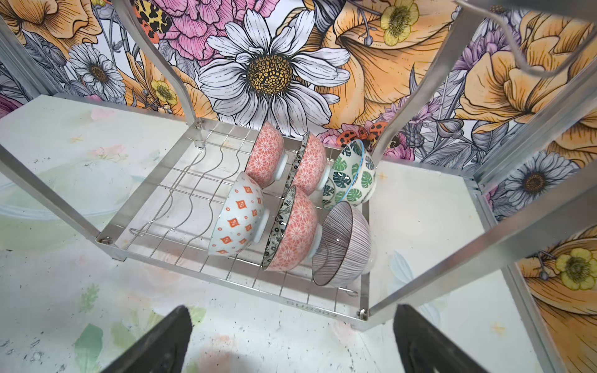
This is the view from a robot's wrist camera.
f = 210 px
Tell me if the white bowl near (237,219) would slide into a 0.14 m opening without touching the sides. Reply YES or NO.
YES
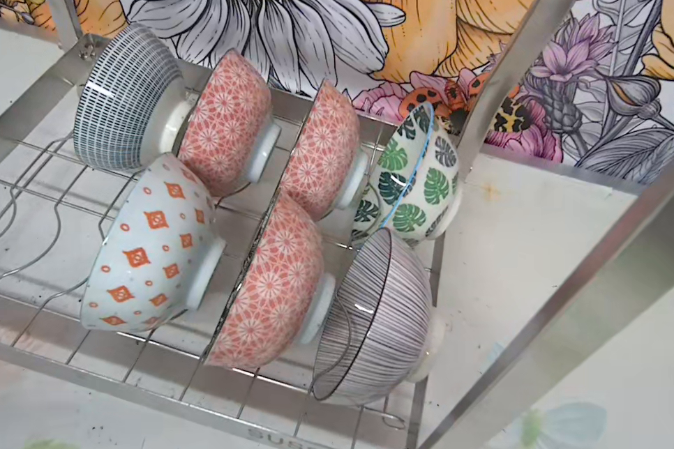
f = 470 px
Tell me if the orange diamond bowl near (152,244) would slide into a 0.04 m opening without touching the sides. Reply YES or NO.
NO
